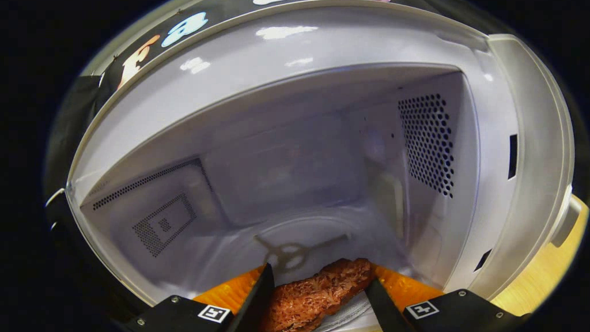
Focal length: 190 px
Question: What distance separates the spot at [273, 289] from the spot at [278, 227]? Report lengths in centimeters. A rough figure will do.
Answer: 18 centimeters.

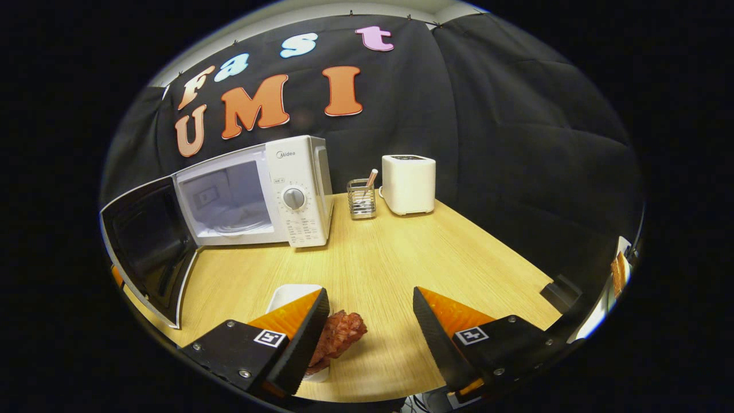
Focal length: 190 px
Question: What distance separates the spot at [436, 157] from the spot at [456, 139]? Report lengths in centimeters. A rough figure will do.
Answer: 17 centimeters.

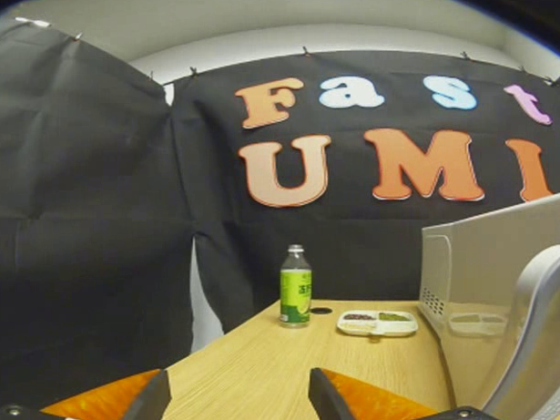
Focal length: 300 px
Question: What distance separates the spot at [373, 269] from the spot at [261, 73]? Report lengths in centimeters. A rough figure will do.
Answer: 102 centimeters.

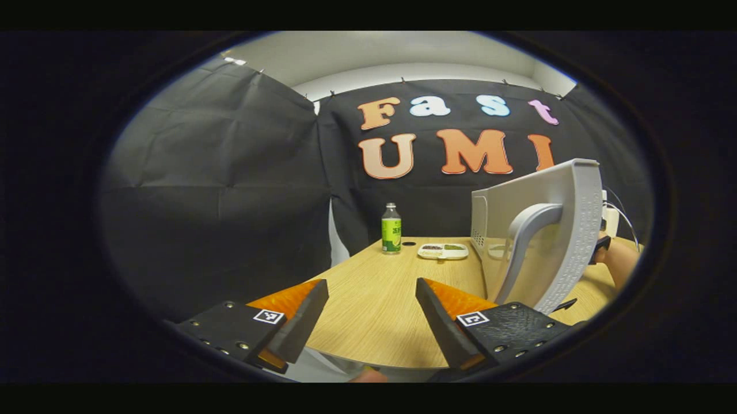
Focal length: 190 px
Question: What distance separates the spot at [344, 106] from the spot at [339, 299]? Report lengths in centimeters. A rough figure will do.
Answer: 132 centimeters.

